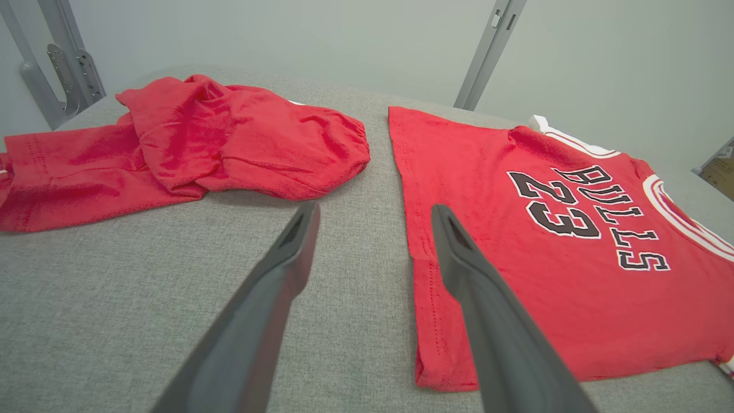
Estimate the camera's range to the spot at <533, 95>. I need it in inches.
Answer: About 30.1 in.
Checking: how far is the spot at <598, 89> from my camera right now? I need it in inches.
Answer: Depth: 28.9 in.
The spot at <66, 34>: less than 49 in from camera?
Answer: yes
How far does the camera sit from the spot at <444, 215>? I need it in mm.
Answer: The spot at <444, 215> sits about 99 mm away.
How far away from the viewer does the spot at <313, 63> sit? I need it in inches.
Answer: 25.8 in or so.
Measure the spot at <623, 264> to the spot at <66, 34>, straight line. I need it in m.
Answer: Approximately 1.028 m.
